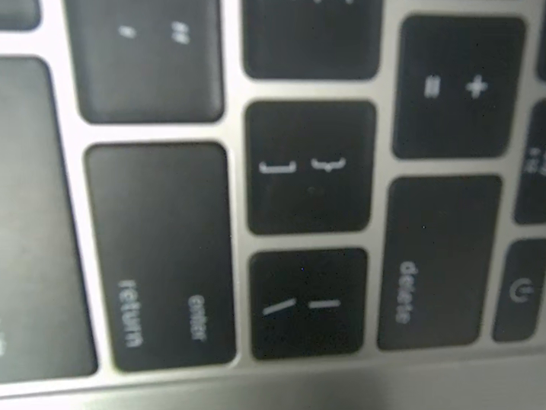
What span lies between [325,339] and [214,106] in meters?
0.033

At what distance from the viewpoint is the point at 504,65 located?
0.061 metres

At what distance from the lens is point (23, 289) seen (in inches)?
2.70

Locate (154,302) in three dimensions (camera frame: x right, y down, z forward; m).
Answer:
(-0.015, 0.012, 0.070)

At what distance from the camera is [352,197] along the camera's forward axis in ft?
0.215

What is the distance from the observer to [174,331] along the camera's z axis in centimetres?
7.1

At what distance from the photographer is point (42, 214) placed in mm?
66

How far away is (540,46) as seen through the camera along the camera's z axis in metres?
0.060

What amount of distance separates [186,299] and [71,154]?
0.073ft

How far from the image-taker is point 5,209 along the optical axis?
65 millimetres

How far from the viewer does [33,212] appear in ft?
0.215

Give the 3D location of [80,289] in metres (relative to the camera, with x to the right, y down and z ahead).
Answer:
(-0.024, 0.010, 0.069)

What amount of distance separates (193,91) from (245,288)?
0.081 ft

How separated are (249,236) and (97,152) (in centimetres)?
2.0

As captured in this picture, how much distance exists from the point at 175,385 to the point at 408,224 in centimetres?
3.8

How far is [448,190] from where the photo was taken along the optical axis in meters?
0.065

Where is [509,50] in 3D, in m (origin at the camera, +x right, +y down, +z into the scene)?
(0.030, -0.018, 0.060)
